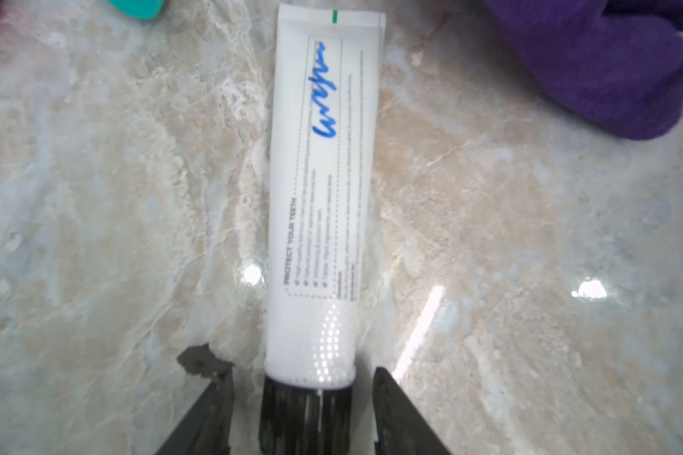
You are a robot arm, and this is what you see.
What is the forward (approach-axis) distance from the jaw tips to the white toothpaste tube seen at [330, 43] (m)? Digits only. 0.072
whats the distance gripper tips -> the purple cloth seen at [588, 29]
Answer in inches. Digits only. 5.7
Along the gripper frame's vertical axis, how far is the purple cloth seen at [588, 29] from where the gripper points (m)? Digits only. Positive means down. -0.100
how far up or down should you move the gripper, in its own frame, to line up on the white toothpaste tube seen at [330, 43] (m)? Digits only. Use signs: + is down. -0.098
